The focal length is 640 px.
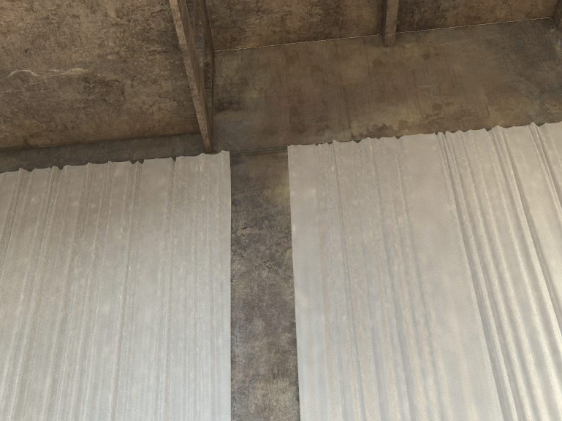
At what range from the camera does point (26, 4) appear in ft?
31.3

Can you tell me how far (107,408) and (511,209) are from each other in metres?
6.60

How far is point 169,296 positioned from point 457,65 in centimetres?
687

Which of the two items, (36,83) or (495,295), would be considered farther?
(36,83)

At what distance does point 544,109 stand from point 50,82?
325 inches

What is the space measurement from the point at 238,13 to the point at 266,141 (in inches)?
106

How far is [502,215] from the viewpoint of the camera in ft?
32.2

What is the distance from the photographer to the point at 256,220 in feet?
33.9

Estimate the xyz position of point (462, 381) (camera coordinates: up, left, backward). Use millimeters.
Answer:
(-2217, -2355, -8189)

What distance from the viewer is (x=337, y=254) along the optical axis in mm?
9574

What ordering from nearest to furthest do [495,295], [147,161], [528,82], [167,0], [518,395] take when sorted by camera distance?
[518,395] → [495,295] → [167,0] → [147,161] → [528,82]

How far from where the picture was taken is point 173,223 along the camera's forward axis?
1017 centimetres

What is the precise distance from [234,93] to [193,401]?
20.1 feet

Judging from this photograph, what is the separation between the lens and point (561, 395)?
8038mm

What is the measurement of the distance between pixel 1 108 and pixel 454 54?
813 centimetres

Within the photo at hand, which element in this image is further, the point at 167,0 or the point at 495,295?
the point at 167,0

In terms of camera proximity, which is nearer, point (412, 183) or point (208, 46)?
point (412, 183)

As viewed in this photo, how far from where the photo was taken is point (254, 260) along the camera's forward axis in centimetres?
984

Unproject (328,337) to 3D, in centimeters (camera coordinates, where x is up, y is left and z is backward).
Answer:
(-175, -66, -875)

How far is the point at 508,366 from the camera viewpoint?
328 inches

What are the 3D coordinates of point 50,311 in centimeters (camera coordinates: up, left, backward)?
(-150, 342, -931)

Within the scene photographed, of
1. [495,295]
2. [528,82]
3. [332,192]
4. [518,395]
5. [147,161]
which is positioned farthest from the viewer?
[528,82]

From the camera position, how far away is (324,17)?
12593mm
